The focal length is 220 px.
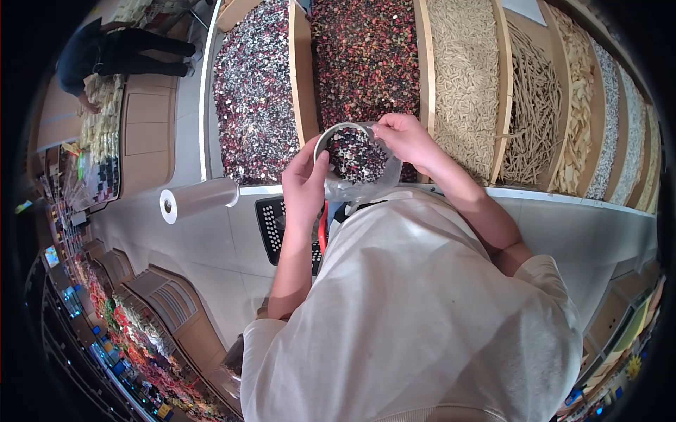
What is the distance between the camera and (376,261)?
28.1 cm

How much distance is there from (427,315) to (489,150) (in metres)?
0.467

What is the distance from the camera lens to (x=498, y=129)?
1.331 ft

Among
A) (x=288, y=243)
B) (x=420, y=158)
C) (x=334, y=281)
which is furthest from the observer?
(x=288, y=243)

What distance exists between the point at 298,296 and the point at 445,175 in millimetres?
333

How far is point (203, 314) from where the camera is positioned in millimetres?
2009

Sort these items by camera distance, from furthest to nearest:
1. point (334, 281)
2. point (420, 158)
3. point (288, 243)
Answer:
point (288, 243) > point (420, 158) > point (334, 281)

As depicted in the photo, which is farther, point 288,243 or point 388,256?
point 288,243

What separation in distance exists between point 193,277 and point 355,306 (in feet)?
7.919

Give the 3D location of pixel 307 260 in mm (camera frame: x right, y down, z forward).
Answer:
(-69, 73, 384)

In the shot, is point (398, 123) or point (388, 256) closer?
point (388, 256)

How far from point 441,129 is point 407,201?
262 millimetres

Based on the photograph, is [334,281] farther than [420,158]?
No

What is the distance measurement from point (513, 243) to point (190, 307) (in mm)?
2797

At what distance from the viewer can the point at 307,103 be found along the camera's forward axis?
19.01 inches

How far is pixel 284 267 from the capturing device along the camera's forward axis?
36.9 centimetres

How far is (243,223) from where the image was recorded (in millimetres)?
1601

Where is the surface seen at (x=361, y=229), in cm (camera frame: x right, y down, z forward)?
(2.4, 1.4, 34.4)

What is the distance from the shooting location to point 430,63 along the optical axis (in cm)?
33.2

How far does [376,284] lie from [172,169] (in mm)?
2239

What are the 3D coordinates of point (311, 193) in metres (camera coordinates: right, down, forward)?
(-0.054, -0.042, 0.333)

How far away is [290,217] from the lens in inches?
13.61

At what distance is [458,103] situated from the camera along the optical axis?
0.394 meters
